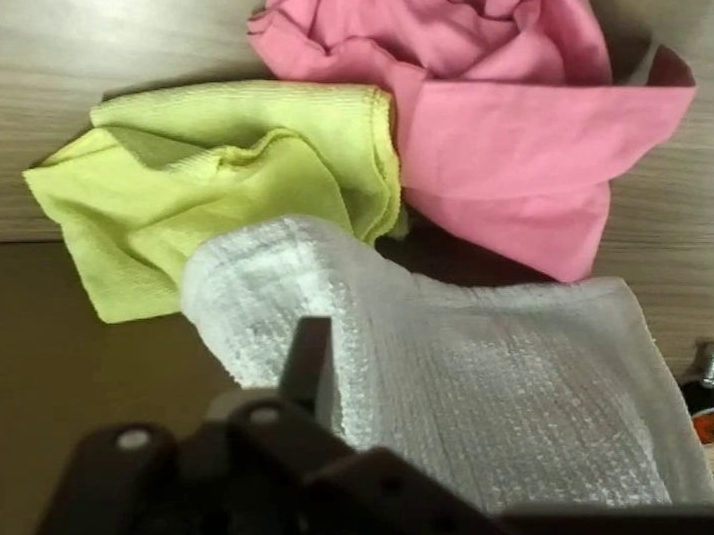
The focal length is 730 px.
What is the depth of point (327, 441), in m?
0.109
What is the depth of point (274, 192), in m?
0.370
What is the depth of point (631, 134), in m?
0.334
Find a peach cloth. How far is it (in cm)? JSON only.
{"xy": [427, 4], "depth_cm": 34.3}
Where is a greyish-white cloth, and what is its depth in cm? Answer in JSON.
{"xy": [507, 381], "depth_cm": 32.4}
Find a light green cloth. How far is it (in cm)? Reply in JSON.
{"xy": [217, 156], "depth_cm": 34.2}
